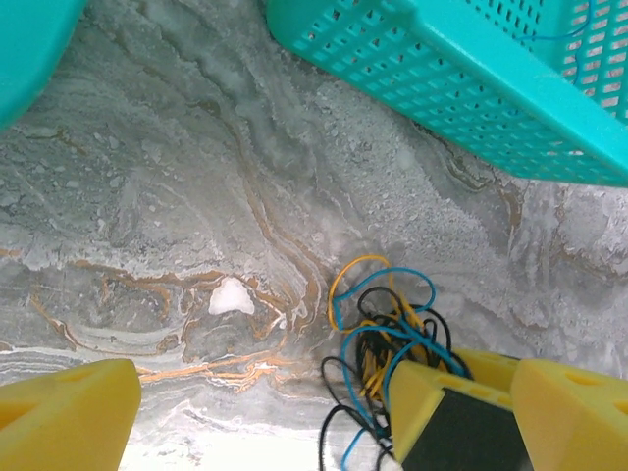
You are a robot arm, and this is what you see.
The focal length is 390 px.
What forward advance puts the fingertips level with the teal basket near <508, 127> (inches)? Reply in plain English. For the fingertips to be even with the teal basket near <508, 127>, the arm must advance 4.5 inches.
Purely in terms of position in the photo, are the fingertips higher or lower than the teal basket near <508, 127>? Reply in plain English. The fingertips are lower in the photo.
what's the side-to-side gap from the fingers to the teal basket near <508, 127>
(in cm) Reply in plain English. The arm's lateral step to align the jaws with the teal basket near <508, 127> is 8.5 centimetres right.
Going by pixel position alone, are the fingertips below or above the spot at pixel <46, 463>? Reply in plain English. The fingertips appear above the spot at pixel <46, 463> in the shot.
